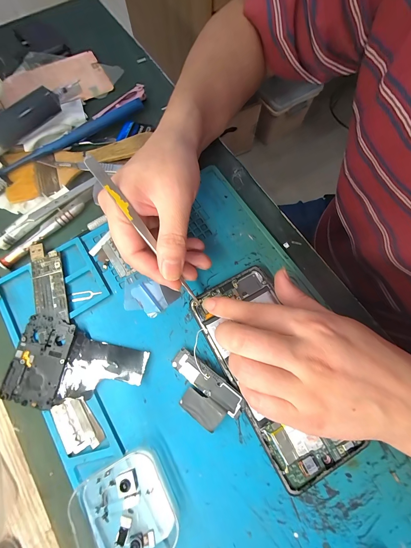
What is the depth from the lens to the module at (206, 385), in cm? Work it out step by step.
Edges: (173, 358), (236, 417)
True size across the line of sight ~ 6.9 cm
Size in pixels = sqrt((236 - 173)**2 + (417 - 358)**2) = 86 px
Focal length ~ 240 px
Depth = focal length * true size / size in pixels = 240 * 6.9 / 86 = 19.3 cm
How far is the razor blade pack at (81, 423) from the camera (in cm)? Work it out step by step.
Edges: (70, 398), (92, 449)
True size across the line of sight ~ 4.4 cm
Size in pixels = sqrt((92 - 70)**2 + (449 - 398)**2) = 56 px
Depth = focal length * true size / size in pixels = 240 * 4.4 / 56 = 18.9 cm
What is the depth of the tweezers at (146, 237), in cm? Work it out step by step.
Edges: (85, 156), (198, 300)
True size across the line of sight ~ 13.9 cm
Size in pixels = sqrt((198 - 85)**2 + (300 - 156)**2) = 183 px
Depth = focal length * true size / size in pixels = 240 * 13.9 / 183 = 18.2 cm
